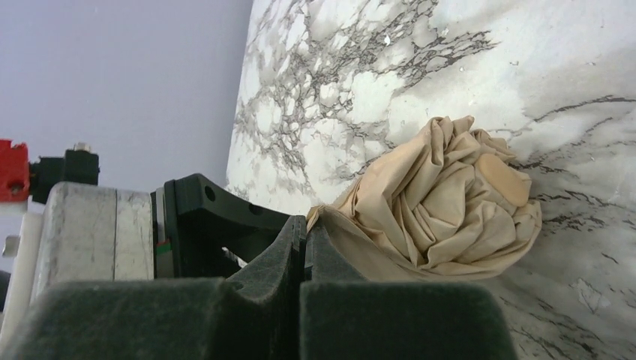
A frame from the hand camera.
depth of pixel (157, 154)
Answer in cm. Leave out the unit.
64
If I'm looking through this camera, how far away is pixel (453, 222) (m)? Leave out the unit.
0.12
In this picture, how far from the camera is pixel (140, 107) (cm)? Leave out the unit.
62
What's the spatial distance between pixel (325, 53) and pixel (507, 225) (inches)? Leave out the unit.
10
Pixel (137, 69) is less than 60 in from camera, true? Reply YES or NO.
YES.
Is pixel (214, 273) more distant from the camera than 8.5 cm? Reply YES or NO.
YES.
